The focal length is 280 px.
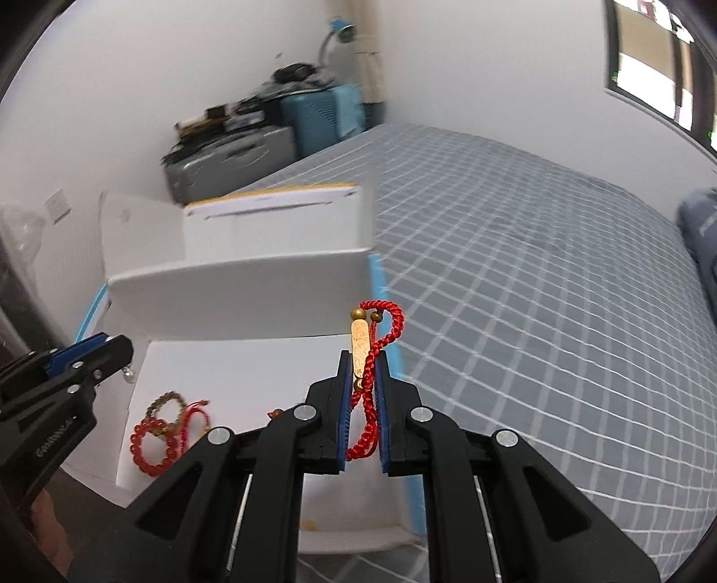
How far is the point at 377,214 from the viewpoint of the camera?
22.65 inches

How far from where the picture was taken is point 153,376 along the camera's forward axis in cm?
27.1

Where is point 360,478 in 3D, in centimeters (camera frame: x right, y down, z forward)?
(-0.6, 16.8, 20.9)

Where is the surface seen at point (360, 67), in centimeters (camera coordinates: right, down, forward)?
(-2.6, -95.3, 88.6)

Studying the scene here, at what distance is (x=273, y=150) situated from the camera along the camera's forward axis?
0.825 meters

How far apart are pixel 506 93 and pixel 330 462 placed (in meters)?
1.205

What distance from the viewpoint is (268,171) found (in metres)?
0.848

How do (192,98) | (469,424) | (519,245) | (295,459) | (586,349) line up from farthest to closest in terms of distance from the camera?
(192,98), (519,245), (586,349), (469,424), (295,459)

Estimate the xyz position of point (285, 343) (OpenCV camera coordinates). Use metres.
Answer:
(-0.097, 0.062, 0.319)

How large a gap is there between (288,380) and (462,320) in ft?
0.747

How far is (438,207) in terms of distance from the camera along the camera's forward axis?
603 mm

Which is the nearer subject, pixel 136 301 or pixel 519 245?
pixel 136 301

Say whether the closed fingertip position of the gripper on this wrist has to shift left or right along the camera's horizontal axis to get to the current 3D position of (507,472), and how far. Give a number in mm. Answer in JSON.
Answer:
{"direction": "right", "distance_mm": 31}

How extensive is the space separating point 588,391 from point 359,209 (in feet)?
1.483

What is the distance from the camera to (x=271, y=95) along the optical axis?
0.791 metres

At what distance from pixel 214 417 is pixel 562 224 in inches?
31.84

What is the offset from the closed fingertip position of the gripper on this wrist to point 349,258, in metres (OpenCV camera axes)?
(-0.017, -0.067, 0.124)

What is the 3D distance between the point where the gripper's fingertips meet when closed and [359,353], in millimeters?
15

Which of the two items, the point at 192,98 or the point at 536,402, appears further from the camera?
the point at 192,98

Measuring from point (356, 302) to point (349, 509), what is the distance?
0.684 feet

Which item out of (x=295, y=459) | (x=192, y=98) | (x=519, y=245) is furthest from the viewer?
(x=192, y=98)

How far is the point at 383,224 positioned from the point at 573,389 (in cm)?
44.2

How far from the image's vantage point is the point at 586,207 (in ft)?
2.062

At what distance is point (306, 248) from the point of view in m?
0.466

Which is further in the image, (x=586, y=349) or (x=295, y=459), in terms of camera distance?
(x=586, y=349)

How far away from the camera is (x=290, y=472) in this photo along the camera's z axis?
5.1 cm

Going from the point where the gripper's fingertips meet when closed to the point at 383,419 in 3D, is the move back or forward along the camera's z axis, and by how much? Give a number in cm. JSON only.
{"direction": "back", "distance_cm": 5.5}
